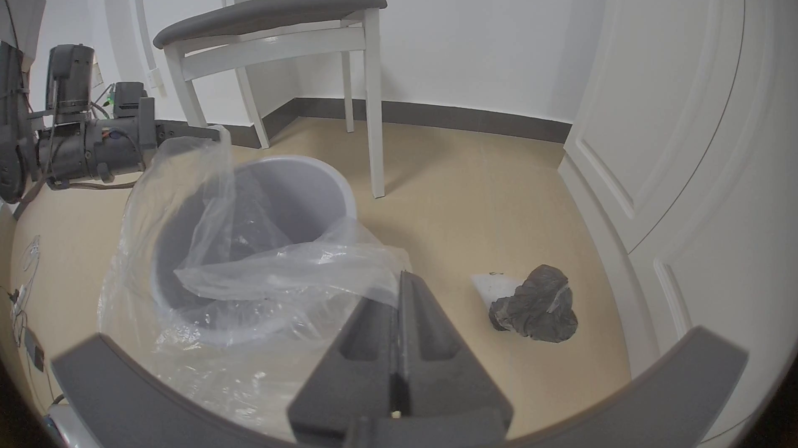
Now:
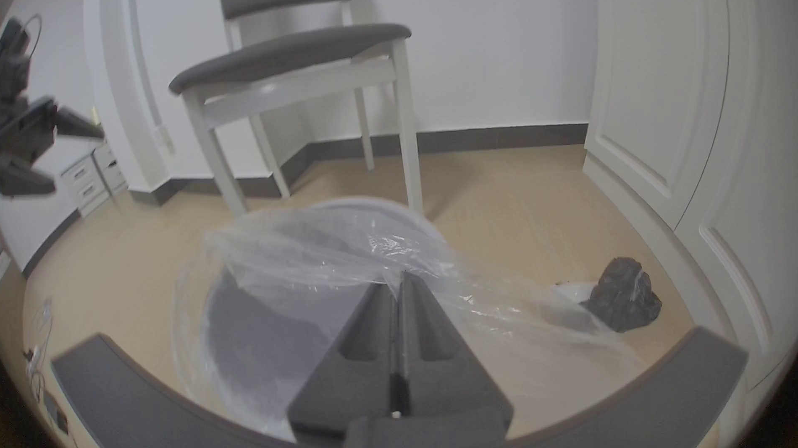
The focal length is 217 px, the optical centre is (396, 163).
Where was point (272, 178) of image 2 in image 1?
[253, 128]
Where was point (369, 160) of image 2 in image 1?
[349, 122]
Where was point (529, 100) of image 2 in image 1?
[518, 88]
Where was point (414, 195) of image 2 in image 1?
[375, 162]
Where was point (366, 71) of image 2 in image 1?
[335, 37]
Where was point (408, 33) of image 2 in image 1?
[384, 4]
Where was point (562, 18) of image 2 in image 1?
[569, 13]
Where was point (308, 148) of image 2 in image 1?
[293, 103]
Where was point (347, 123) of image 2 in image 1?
[333, 84]
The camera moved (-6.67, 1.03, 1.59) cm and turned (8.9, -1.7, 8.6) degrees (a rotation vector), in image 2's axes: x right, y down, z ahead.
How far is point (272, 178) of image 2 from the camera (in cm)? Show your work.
Match in image 1: (253, 128)
Lens distortion: too large to triangulate
Depth ≈ 68.4 cm
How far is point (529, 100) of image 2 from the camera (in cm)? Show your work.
Match in image 1: (518, 88)
Lens distortion: too large to triangulate
Depth ≈ 72.5 cm
